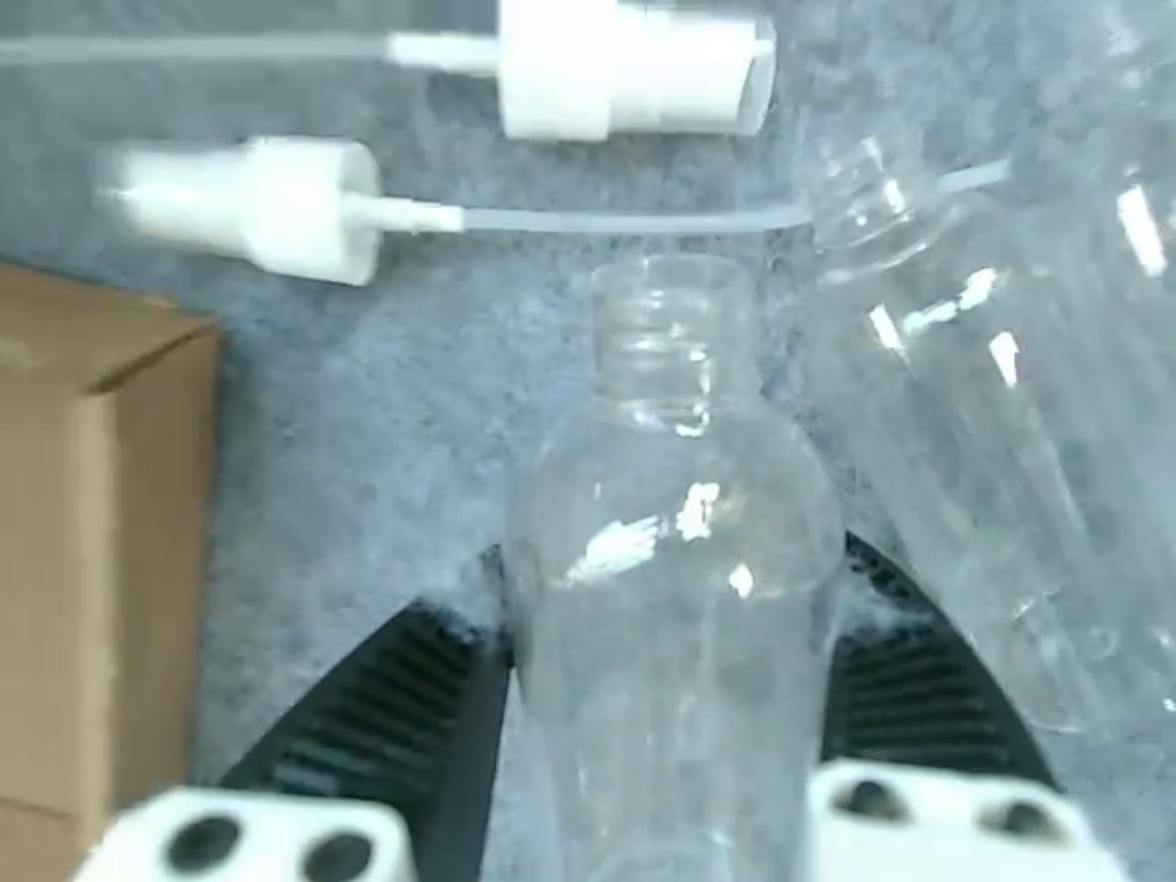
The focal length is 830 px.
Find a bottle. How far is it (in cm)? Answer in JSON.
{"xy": [675, 550], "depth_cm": 10.8}
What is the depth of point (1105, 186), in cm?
14.0
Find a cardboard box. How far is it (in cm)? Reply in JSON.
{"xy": [107, 372], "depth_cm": 13.0}
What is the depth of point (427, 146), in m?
0.145
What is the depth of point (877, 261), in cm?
14.9
